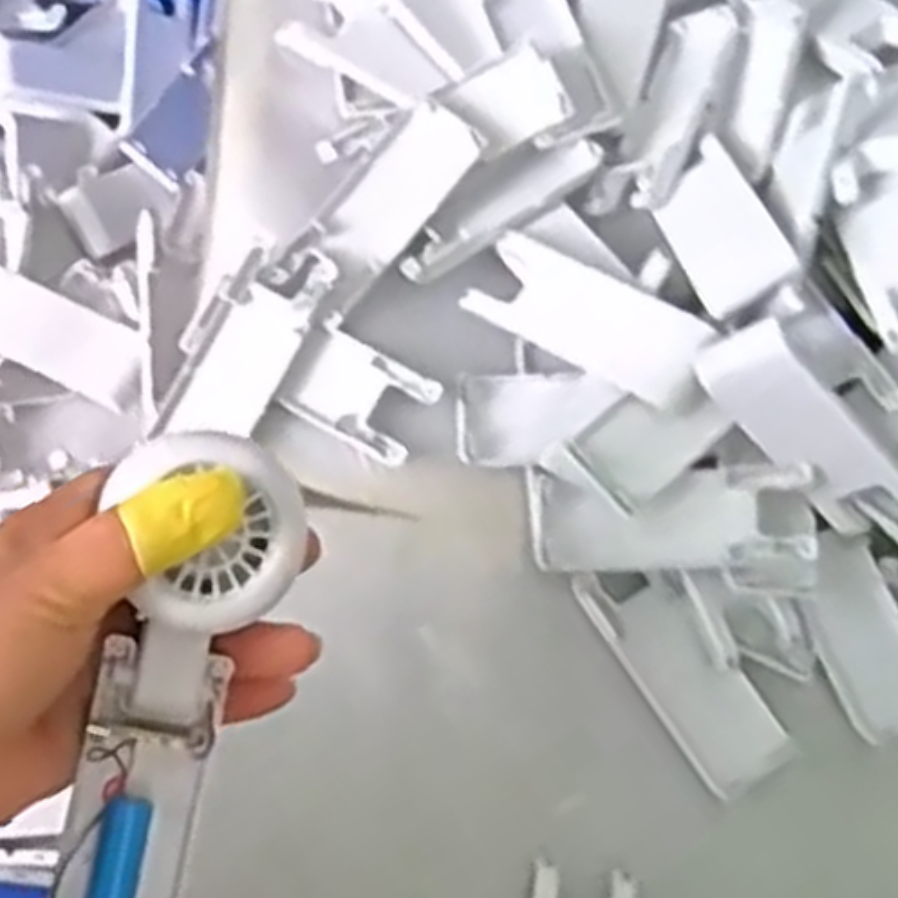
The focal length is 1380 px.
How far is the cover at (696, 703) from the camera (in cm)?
55.6
